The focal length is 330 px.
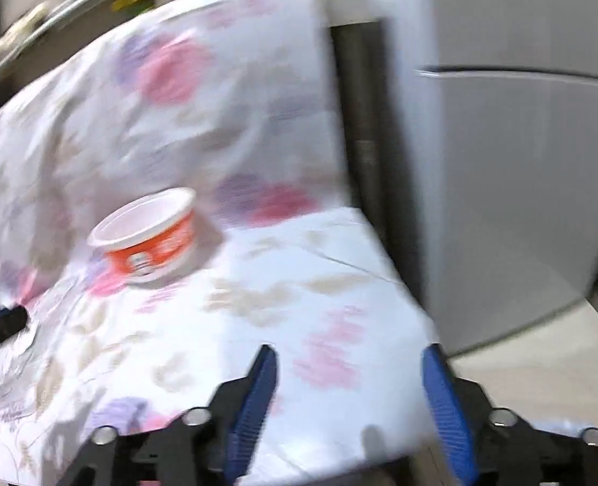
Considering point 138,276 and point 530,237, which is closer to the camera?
point 138,276

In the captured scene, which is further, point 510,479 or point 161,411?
point 161,411

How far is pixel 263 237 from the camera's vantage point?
406 millimetres

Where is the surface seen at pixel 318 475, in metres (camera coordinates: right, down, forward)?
(0.007, 0.130, 0.153)

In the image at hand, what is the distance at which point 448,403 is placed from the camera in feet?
0.249

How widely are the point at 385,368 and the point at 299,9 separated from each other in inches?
16.51

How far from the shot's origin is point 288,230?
0.401 metres

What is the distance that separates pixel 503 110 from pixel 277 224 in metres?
0.357

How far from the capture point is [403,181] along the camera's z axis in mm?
585

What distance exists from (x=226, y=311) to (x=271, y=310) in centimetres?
4.9

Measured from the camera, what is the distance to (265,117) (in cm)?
40.4

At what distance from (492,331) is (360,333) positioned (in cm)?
58.9

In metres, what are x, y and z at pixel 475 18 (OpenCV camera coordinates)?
(0.210, -0.298, 0.308)

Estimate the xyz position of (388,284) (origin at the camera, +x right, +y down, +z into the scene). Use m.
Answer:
(0.075, 0.035, 0.271)

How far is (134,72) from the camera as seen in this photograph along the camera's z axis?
1.255 feet

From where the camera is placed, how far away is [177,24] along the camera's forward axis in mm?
369

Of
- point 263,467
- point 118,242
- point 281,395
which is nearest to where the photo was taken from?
point 263,467

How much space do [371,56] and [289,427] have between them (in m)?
0.553

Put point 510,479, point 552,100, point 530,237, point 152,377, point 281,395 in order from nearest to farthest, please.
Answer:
point 510,479, point 281,395, point 152,377, point 552,100, point 530,237

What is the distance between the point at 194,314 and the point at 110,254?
140mm

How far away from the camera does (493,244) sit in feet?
1.652

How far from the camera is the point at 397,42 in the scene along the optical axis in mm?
437

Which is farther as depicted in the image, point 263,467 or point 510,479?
point 263,467
